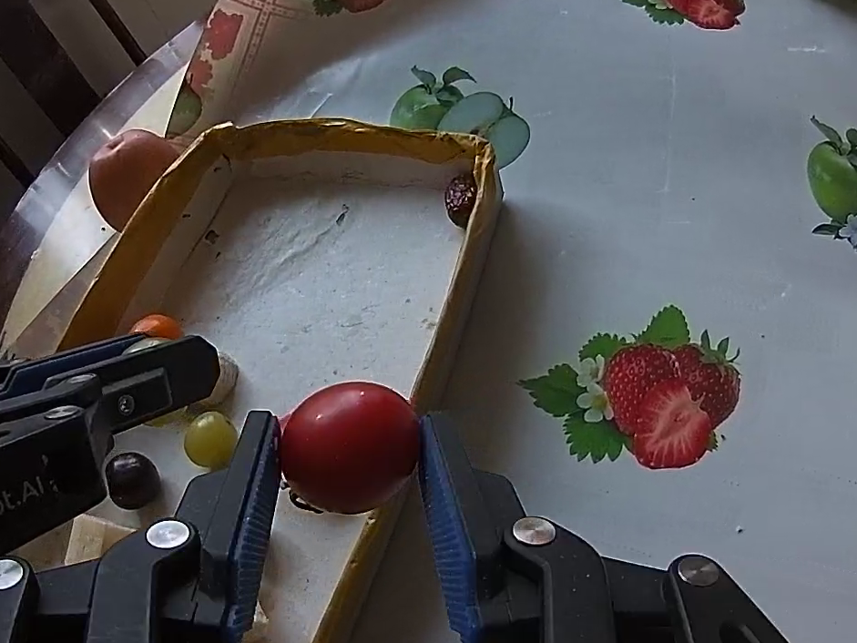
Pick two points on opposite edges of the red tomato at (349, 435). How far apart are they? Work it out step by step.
True size ≈ 2.7 cm
Endpoints: (349, 382), (349, 513)
Size in pixels = 513 − 382 = 131 px
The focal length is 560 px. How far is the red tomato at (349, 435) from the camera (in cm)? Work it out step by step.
Depth = focal length × true size / size in pixels = 560 × 2.7 / 131 = 11.5 cm
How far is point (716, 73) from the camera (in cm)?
25.9
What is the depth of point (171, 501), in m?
0.247
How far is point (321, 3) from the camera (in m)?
0.412
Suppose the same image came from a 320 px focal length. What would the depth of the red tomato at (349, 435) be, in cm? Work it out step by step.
Depth = focal length × true size / size in pixels = 320 × 2.7 / 131 = 6.6 cm
